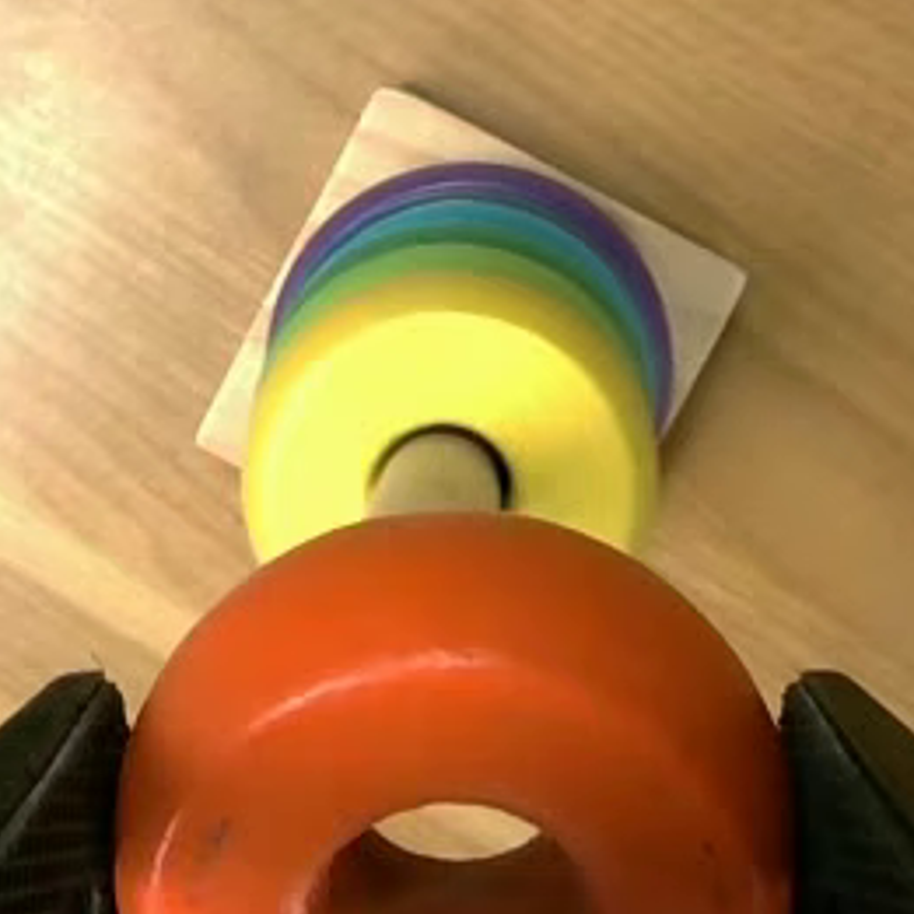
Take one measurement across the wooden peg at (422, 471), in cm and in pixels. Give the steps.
Real size ≈ 1.4 cm
Opposite edges: (377, 474), (499, 467)
Size in the image = √((499 − 377)² + (474 − 467)²) = 122 px
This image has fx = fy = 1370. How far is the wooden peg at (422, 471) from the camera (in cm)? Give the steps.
Distance = focal length × real size / size in the image = 1370 × 1.4 / 122 = 15.7 cm
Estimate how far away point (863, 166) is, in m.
0.289
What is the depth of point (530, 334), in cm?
15.9
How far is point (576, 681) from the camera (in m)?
0.090
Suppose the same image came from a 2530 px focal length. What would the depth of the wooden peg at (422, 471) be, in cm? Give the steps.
Distance = focal length × real size / size in the image = 2530 × 1.4 / 122 = 29.0 cm
